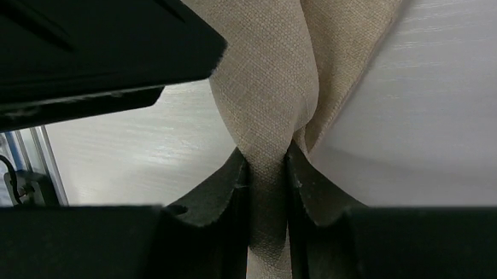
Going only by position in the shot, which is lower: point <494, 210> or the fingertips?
point <494, 210>
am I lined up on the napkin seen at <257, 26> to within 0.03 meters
no
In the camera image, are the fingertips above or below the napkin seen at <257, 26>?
below
